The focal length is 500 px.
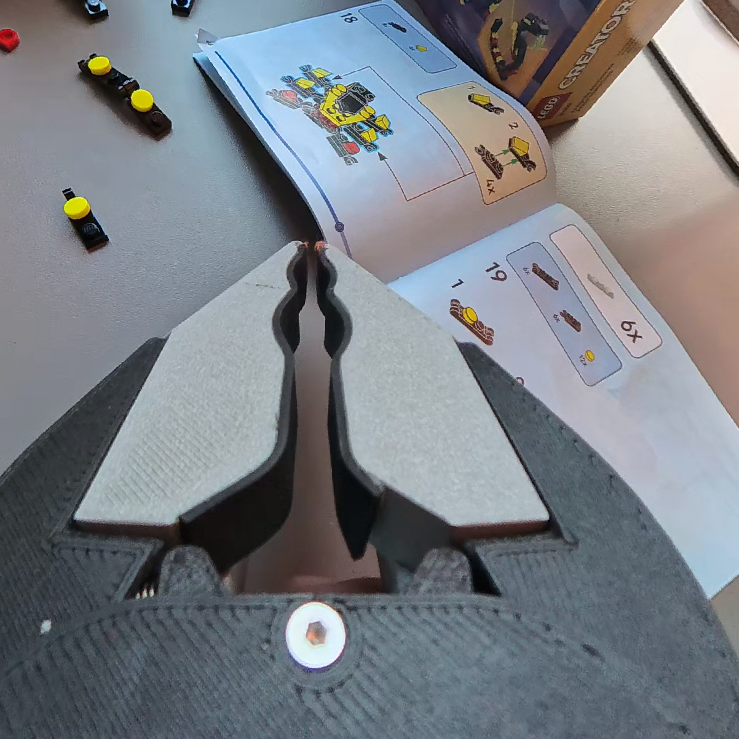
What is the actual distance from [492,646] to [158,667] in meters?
0.033

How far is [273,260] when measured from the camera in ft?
0.386

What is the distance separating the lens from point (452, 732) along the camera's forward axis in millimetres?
50

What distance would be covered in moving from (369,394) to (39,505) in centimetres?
5.1

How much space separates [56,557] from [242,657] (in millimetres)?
27

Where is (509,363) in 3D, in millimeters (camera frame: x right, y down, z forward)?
(47, -4, 179)

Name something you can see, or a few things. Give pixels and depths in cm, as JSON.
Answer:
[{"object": "instruction booklet", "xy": [426, 165], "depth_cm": 17.3}, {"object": "single yellow stud", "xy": [79, 211], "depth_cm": 15.1}]

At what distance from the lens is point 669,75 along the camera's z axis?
243mm

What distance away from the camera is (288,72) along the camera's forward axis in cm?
18.0

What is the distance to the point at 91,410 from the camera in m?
0.077

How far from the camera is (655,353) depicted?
0.637 feet

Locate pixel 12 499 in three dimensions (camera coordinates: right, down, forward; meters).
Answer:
(-0.048, 0.017, 0.065)

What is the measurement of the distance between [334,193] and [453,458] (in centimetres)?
11.2

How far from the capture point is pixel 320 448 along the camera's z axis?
0.160m

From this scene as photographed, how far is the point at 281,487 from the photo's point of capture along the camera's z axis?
7.8 cm
